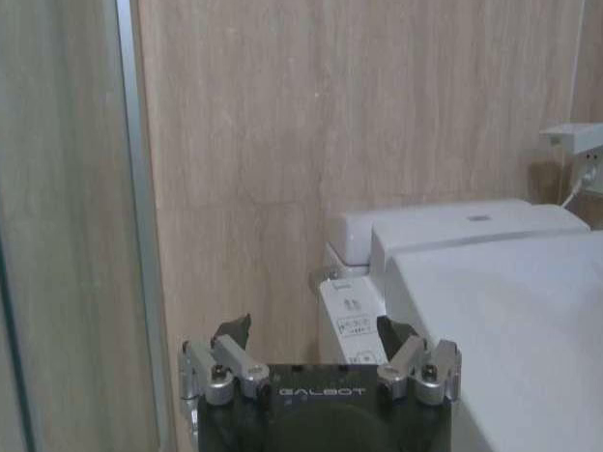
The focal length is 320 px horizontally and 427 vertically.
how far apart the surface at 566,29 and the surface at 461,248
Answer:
about 0.660 m
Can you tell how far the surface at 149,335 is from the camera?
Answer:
about 0.659 m
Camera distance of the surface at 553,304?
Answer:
about 0.396 m
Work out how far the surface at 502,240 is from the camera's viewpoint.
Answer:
about 0.487 m
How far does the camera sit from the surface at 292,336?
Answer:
about 0.748 m
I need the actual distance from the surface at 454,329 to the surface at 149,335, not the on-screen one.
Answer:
about 0.585 m
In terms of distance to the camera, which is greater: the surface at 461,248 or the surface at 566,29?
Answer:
the surface at 566,29
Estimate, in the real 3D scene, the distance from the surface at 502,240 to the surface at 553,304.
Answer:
about 0.108 m
